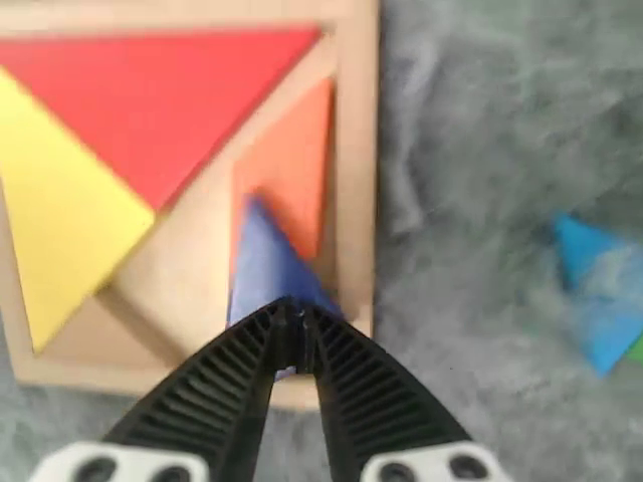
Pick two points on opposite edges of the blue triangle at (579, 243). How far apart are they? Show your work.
True size ≈ 1.4 cm
Endpoints: (556, 218), (595, 261)
Size in the image = √((595 − 556)² + (261 − 218)²) = 58 px
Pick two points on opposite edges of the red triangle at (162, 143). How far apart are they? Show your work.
True size ≈ 4.5 cm
Endpoints: (158, 34), (165, 204)
Size in the image = √((165 − 158)² + (204 − 34)²) = 170 px
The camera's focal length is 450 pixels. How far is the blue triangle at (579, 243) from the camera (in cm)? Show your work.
Distance from the camera = focal length × true size ÷ size in the image = 450 × 1.4 ÷ 58 = 10.9 cm
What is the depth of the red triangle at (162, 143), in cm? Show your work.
Distance from the camera = focal length × true size ÷ size in the image = 450 × 4.5 ÷ 170 = 11.9 cm
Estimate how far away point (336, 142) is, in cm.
12.0
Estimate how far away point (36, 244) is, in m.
0.141
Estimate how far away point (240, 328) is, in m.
0.108
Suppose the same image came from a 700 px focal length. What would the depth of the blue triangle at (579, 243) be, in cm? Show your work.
Distance from the camera = focal length × true size ÷ size in the image = 700 × 1.4 ÷ 58 = 16.9 cm
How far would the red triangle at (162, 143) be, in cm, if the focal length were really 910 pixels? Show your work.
Distance from the camera = focal length × true size ÷ size in the image = 910 × 4.5 ÷ 170 = 24.1 cm
